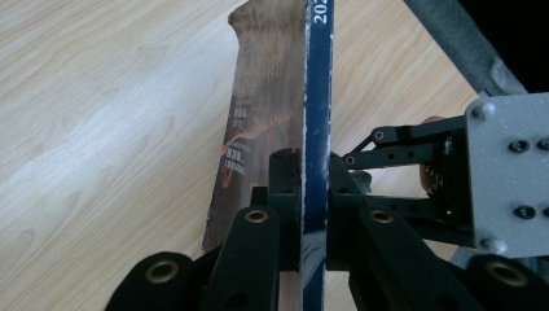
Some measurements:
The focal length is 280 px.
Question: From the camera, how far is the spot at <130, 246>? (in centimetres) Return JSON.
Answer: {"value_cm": 27.7}

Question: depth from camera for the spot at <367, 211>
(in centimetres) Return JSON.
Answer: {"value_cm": 7.5}

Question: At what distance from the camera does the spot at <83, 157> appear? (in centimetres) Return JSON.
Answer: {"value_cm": 27.5}

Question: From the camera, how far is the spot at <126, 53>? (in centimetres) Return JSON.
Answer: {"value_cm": 29.4}

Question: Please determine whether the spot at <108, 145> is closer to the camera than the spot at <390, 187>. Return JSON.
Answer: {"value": true}

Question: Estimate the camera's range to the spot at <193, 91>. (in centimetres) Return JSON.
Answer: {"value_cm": 30.6}

